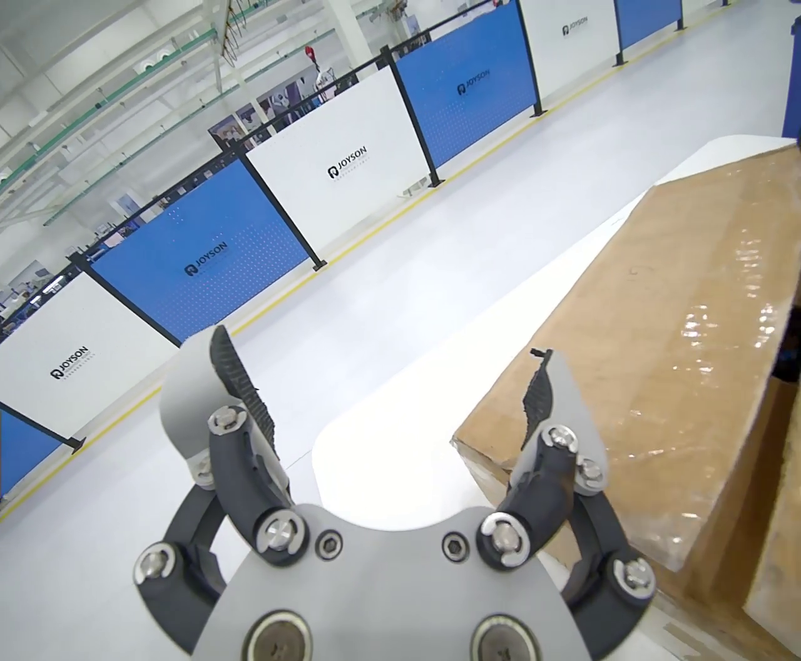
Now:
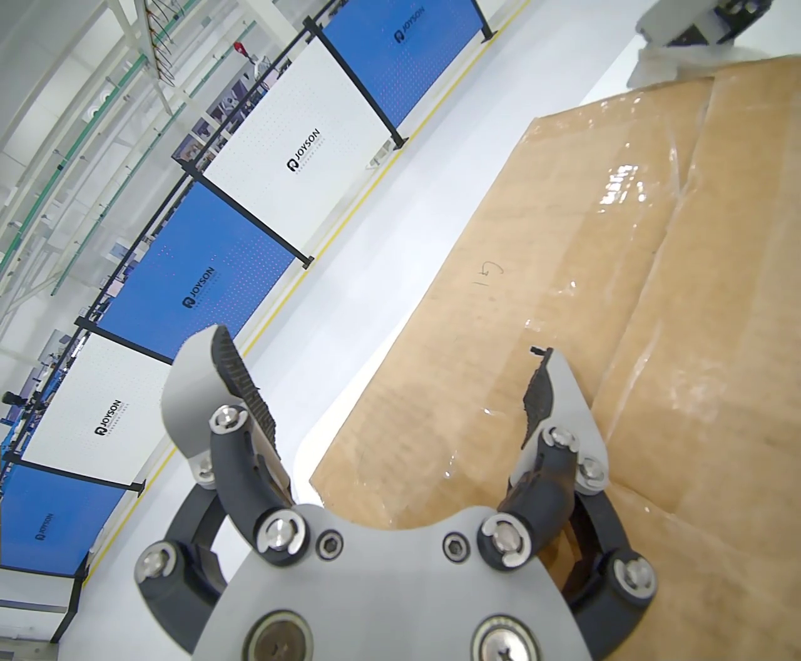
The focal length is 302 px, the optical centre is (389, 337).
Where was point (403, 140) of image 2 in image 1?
[439, 181]
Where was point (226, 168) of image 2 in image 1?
[270, 156]
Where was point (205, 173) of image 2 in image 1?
[248, 154]
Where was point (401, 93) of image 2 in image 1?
[448, 139]
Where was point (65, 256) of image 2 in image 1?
[70, 192]
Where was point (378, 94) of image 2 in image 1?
[427, 134]
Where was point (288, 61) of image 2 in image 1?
[355, 79]
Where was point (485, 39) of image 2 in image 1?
[535, 114]
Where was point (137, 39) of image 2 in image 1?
[213, 12]
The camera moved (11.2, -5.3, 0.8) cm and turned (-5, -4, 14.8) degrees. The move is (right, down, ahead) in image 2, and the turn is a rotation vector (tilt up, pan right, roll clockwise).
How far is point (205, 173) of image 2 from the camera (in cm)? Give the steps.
Match in image 1: (248, 154)
Lens distortion: small
With the camera's turn undone = (248, 154) rotated by (5, 4, -14.8) degrees = (221, 165)
Shift in x = 221 - 205 = 16 px
Pixels from centre = 221 - 389 = -168 px
Depth = (focal length × move right - pixels from centre × move ahead) / shift = (302 × 11.2 - (-168) × 0.8) / 16 = (3382.4 - (-134.4)) / 16 = 3516.8 / 16 = 219.8 cm
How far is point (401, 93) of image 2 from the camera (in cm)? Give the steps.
Match in image 1: (448, 139)
Lens distortion: too large to triangulate
Depth by eye ≈ 266.0 cm
